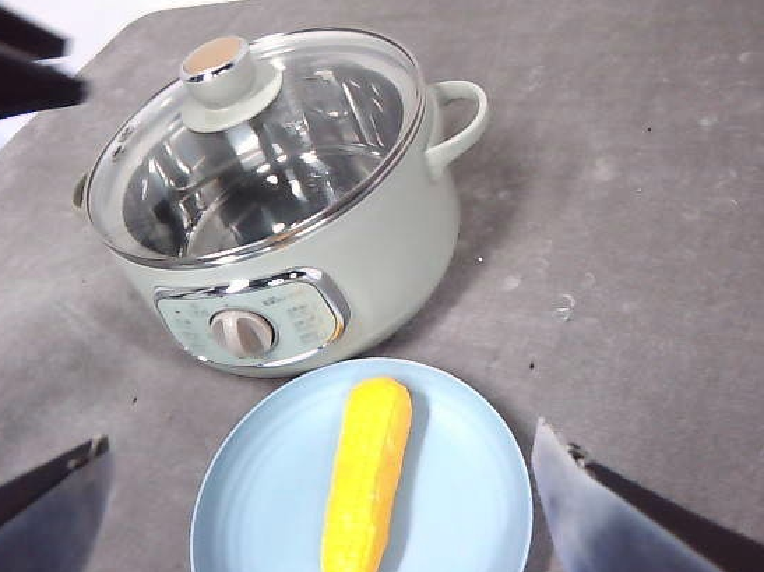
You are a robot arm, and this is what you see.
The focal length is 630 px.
Which side of the photo, top or bottom, should a crop start from so that the steamer disappears before the corn? Answer: top
In top-left-origin pixel coordinates, is the y of the steamer minus the y of the corn positive or negative? Answer: negative
